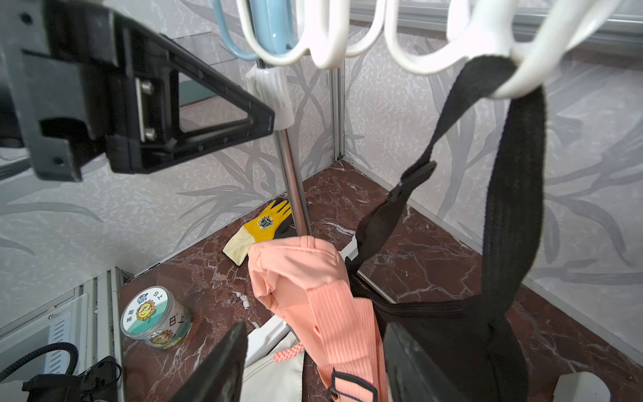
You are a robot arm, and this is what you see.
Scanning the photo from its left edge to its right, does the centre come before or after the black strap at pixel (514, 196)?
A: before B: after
A
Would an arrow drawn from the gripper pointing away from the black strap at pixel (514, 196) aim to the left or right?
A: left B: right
A
